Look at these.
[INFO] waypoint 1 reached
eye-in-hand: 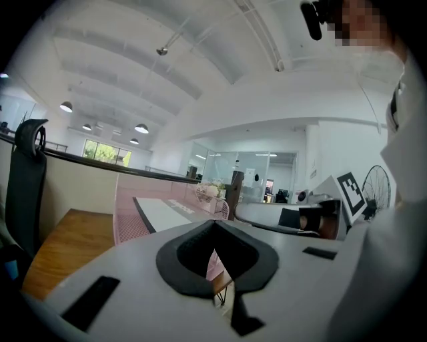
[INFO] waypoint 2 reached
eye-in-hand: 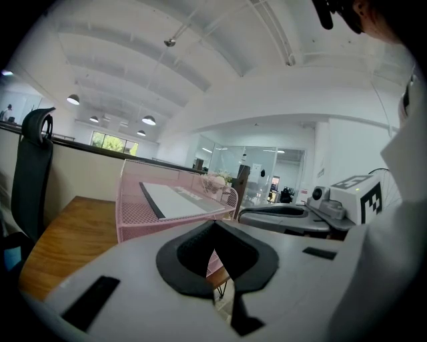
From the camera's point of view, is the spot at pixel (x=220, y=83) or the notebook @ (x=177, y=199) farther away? The spot at pixel (x=220, y=83).
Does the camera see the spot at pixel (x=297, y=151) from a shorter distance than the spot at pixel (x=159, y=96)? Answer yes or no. Yes.
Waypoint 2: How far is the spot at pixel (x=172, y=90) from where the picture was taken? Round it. 2.9 meters.
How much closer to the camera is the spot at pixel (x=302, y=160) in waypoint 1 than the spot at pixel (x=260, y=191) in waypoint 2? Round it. 0.8 meters.
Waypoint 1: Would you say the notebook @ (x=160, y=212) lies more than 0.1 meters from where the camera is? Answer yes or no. Yes.
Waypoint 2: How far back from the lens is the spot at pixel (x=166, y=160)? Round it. 4.3 meters.
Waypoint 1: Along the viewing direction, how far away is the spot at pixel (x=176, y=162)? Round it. 3.3 meters.
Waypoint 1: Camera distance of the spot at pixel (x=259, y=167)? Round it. 3.3 meters.
